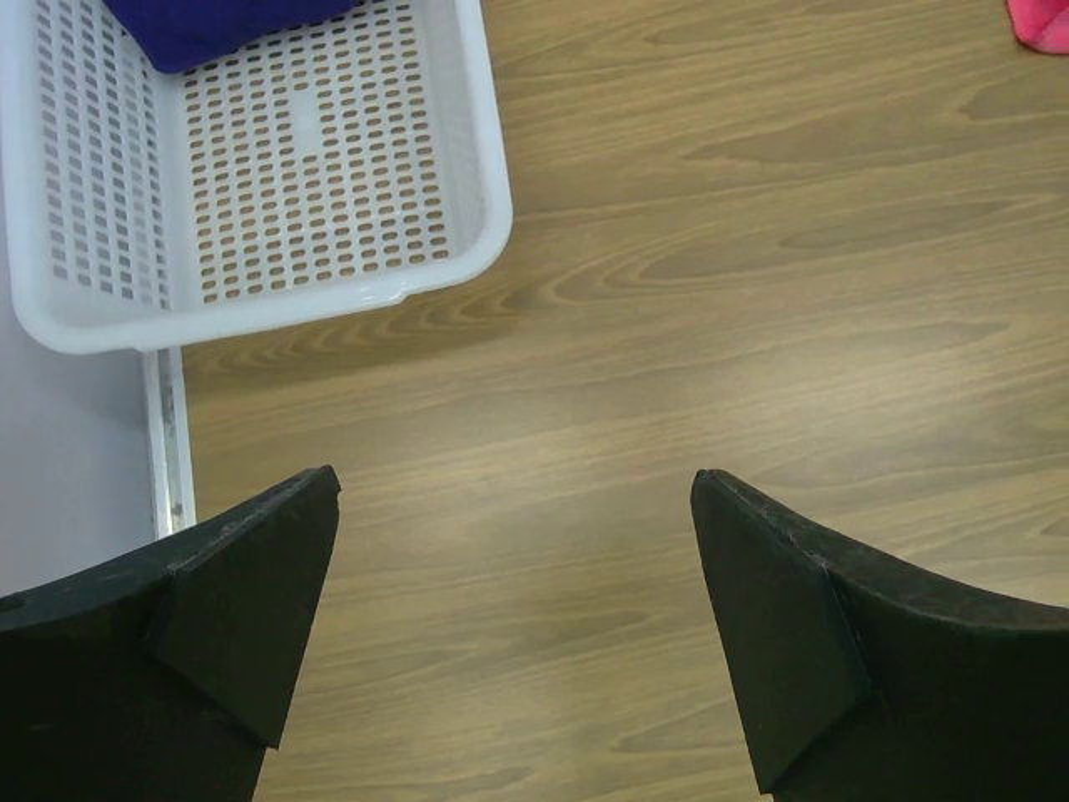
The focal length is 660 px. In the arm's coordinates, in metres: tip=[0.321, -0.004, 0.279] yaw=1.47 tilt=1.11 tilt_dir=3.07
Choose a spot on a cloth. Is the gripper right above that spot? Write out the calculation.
Cloth: pixel (179, 34)
Going straight down, the gripper lands at: (554, 527)
Offset right in the image ≈ -0.240 m
Offset up in the image ≈ 0.316 m
Image right, in the arm's axes = (cos(yaw), sin(yaw)) = (cos(1.47), sin(1.47)) = (0.101, 0.995)
Image up, in the arm's axes = (-sin(yaw), cos(yaw)) = (-0.995, 0.101)
Move = offset right · image right + offset up · image up = -0.240 · (0.101, 0.995) + 0.316 · (-0.995, 0.101) = (-0.339, -0.207) m
New position = tip + move = (0.321, -0.004) + (-0.339, -0.207) = (-0.018, -0.211) m
Length of the move = √((-0.339)² + (-0.207)²) = 0.397 m
Lined up (within 0.02 m)? 0.397 ≥ 0.02, so no
